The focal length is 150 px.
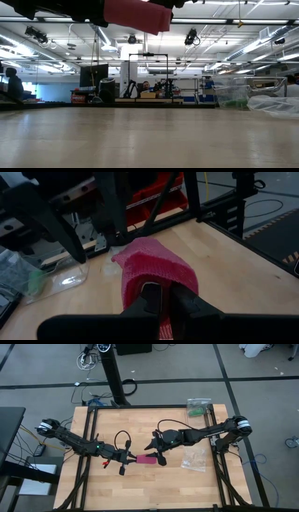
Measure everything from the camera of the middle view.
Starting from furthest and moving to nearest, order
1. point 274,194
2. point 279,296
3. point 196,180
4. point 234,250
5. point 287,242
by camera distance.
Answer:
point 274,194 → point 287,242 → point 196,180 → point 234,250 → point 279,296

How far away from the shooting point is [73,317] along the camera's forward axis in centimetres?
3.5

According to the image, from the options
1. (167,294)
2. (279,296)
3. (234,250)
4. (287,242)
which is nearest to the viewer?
(167,294)

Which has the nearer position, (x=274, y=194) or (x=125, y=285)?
(x=125, y=285)

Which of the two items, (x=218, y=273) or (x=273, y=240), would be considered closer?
(x=218, y=273)

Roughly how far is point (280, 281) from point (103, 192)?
1.162 ft

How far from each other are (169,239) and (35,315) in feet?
1.583

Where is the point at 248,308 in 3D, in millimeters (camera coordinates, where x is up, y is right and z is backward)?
(-93, 177, -269)

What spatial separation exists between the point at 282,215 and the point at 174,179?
185.8 centimetres

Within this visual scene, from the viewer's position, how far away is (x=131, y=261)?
4.04 inches

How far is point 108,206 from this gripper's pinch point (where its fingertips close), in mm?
79

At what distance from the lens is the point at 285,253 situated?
126.5 cm

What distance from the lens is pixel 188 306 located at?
0.064 metres

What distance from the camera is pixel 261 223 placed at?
172.3cm

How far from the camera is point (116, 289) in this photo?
41.9 centimetres

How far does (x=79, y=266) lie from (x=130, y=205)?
4.652ft

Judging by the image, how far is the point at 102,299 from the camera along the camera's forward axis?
1.323ft

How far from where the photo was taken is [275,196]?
212.1 centimetres

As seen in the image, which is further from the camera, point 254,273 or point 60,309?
point 60,309

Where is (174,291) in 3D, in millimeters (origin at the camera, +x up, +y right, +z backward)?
(-18, 13, -80)

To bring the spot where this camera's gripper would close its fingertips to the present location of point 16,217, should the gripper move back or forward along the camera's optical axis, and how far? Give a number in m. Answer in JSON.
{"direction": "forward", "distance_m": 0.028}

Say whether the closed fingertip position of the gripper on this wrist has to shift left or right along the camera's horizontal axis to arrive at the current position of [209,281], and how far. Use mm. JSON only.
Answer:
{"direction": "right", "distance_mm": 125}

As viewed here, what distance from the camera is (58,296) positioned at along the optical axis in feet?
1.563

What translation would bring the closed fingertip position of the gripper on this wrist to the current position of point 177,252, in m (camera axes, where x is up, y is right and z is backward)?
(0.033, 0.073, -0.363)

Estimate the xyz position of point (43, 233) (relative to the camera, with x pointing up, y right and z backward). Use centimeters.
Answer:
(2.4, -11.0, -15.5)

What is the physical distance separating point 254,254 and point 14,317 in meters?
0.705

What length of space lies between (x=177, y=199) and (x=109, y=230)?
5.390 feet
